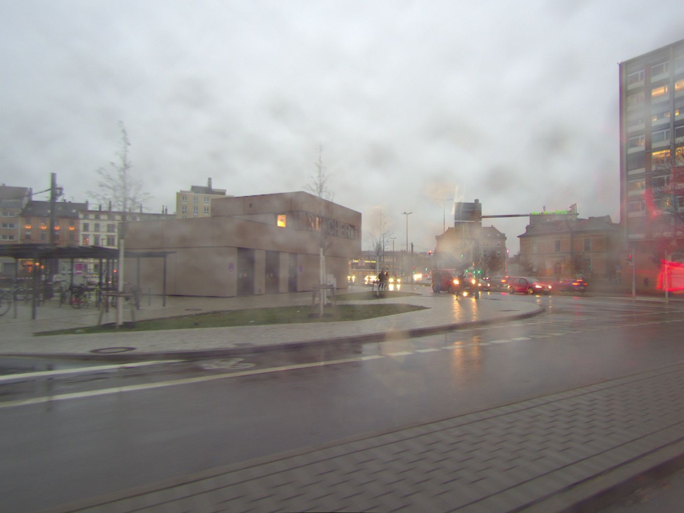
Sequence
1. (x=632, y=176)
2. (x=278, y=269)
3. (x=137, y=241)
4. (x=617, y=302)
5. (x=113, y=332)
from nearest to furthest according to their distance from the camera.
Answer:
(x=113, y=332)
(x=137, y=241)
(x=278, y=269)
(x=617, y=302)
(x=632, y=176)

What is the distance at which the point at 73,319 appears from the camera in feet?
45.4

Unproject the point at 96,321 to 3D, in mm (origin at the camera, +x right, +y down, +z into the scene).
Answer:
(-7207, 1838, 12163)

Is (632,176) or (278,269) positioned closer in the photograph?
(278,269)

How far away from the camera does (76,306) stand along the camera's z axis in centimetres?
1750

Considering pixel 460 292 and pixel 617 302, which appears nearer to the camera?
pixel 460 292

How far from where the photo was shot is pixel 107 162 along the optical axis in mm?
12357

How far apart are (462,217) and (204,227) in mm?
16446

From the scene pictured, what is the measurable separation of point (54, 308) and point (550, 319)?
2372 inches

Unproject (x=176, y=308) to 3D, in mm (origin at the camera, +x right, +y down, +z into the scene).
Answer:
(-6917, 2090, 17458)

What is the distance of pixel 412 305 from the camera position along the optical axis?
59.7 ft

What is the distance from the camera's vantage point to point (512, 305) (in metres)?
17.7

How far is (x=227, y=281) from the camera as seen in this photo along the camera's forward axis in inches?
960

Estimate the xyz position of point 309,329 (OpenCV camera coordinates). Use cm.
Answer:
(-76, 166, 991)

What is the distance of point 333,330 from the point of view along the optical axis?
9.94 metres

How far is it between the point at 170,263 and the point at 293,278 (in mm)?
9314

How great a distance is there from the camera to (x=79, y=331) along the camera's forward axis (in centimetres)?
1031

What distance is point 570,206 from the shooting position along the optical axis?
99.3ft

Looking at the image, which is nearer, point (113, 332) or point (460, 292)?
point (113, 332)

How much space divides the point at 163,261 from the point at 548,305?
53498 millimetres

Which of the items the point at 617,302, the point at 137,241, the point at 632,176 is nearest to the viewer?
the point at 137,241

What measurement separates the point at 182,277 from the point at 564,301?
5381 cm

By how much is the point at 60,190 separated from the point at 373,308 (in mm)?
20573
